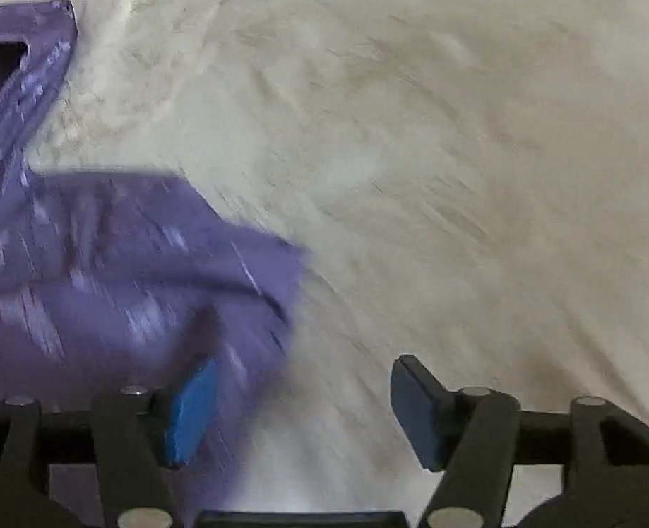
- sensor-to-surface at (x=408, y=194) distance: 8 in
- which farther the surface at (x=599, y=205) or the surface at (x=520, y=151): The surface at (x=520, y=151)
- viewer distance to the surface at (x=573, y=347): 6 in
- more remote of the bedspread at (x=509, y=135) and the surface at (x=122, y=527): The bedspread at (x=509, y=135)
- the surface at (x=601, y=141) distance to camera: 7 in
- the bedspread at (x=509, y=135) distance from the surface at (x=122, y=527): 7 in
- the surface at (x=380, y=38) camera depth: 10 in
